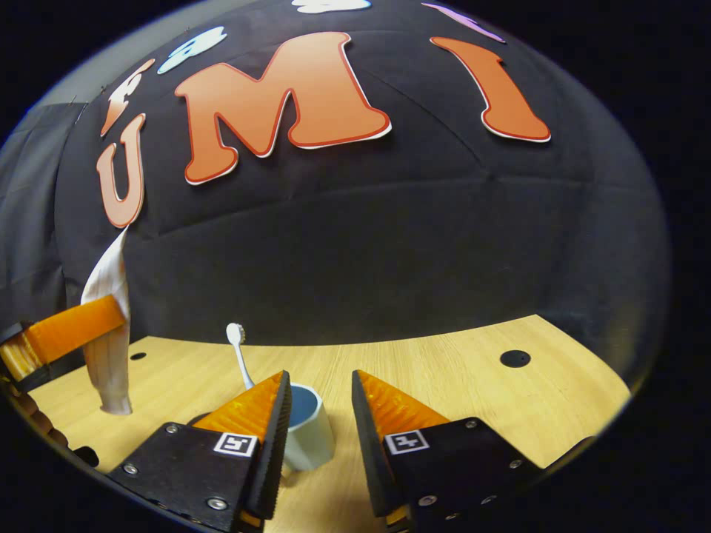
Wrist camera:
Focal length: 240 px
(1) Find which of point x=270, y=446 and the wooden desktop near x=463, y=400 lies farther from the camera.
a: point x=270, y=446 b: the wooden desktop near x=463, y=400
Solution: b
(2) So how far away from us is point x=181, y=386 in this picture?
a: 80 mm b: 605 mm c: 309 mm d: 158 mm
Solution: c
(3) Okay, point x=327, y=158 versus point x=441, y=306: which one's closer to the camera?
a: point x=441, y=306 b: point x=327, y=158
Solution: b
(4) Camera-to-point x=173, y=381 range?
a: 696 mm b: 1516 mm c: 319 mm
Solution: c
(5) distance from camera to point x=392, y=423?
a: 167 mm b: 118 mm c: 84 mm
Solution: c
